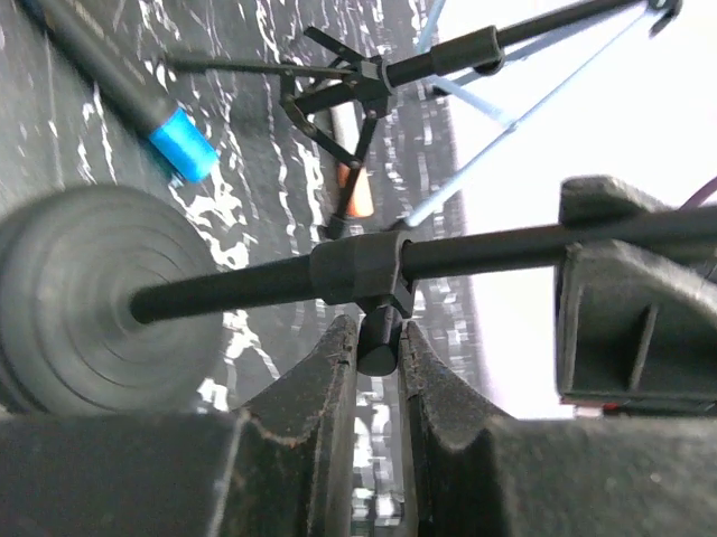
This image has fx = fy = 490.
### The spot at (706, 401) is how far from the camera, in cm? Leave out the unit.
15.2

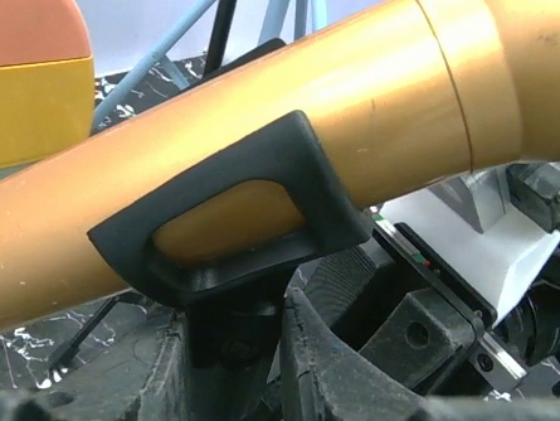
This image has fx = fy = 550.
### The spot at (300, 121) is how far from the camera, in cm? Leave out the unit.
8.7

